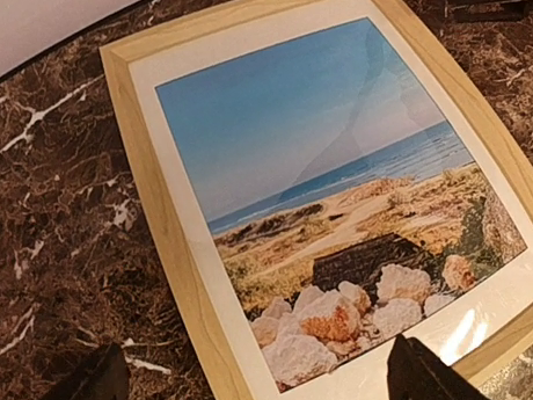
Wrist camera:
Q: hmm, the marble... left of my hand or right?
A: Left.
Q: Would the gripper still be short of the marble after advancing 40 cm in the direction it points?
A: Nope.
